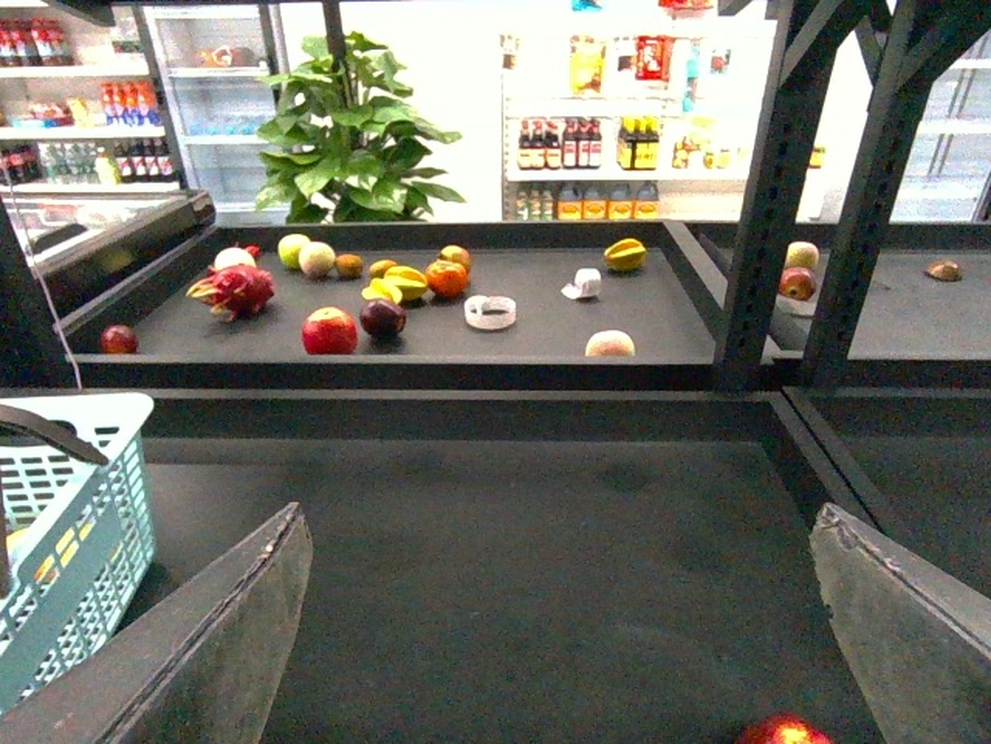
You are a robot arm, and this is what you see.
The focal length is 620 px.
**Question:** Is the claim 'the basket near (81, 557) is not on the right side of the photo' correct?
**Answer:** yes

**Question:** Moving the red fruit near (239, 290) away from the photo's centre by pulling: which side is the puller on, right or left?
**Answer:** left

